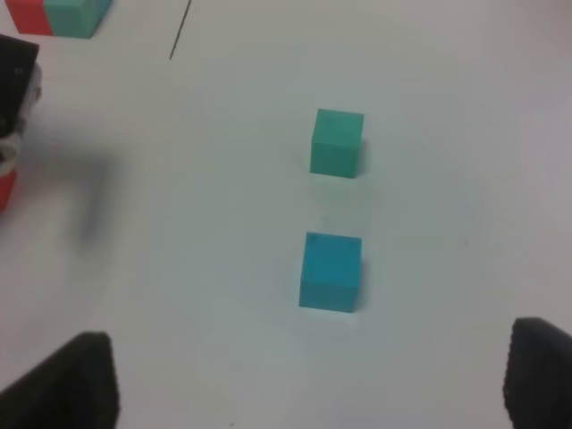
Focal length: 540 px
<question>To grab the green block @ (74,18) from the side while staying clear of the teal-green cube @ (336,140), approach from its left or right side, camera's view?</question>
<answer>Left.</answer>
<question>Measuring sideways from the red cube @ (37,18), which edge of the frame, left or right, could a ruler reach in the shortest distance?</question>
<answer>Left.</answer>
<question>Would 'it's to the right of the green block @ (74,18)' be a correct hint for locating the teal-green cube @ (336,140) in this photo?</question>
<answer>Yes.</answer>
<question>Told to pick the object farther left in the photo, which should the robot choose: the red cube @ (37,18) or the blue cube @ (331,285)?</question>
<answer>The red cube.</answer>
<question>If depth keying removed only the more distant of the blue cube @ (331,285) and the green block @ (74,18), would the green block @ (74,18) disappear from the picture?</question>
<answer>Yes.</answer>
